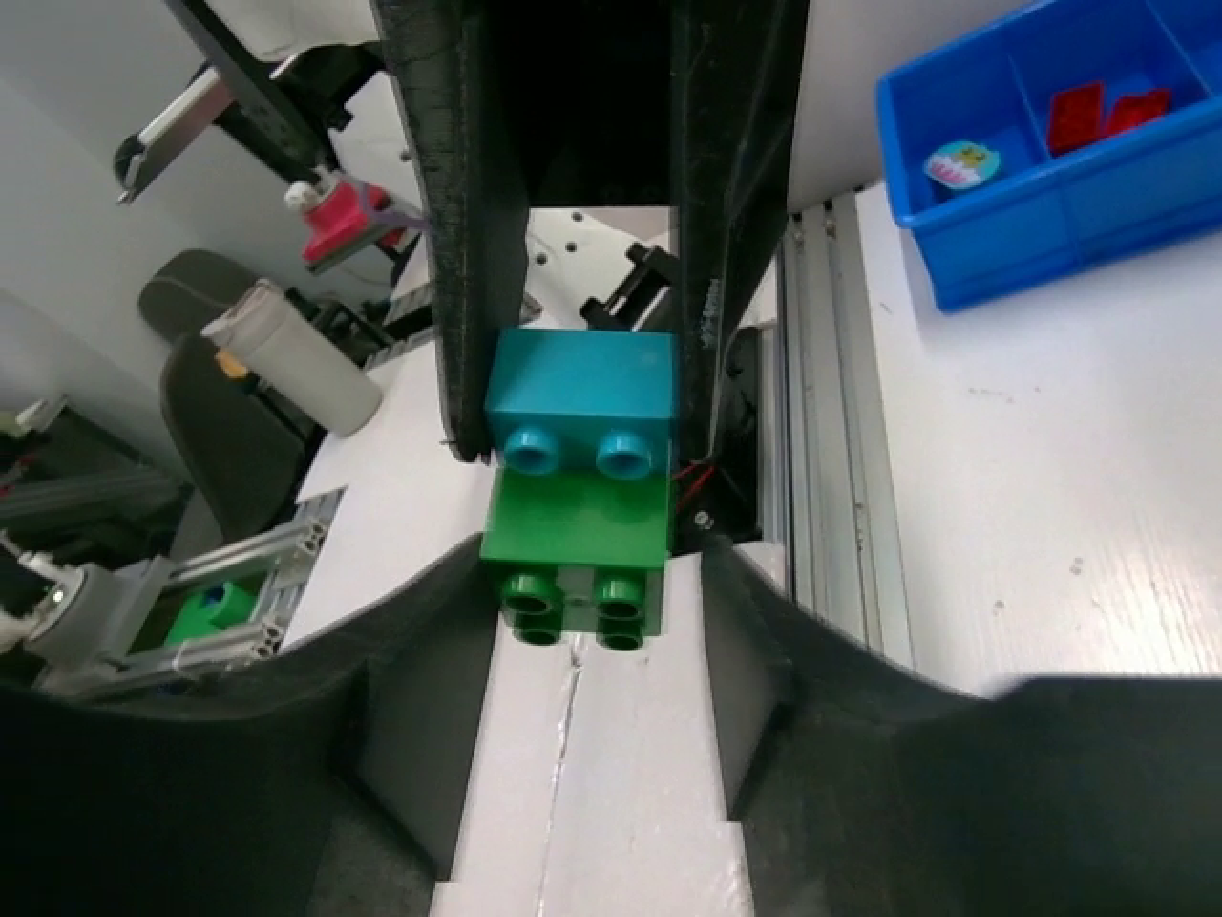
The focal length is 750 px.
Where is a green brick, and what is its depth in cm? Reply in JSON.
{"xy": [575, 539], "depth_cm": 13.0}
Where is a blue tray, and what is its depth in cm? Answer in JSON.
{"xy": [1054, 218], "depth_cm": 43.9}
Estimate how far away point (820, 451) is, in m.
0.503
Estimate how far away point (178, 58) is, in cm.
213.1
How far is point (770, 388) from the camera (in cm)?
55.2
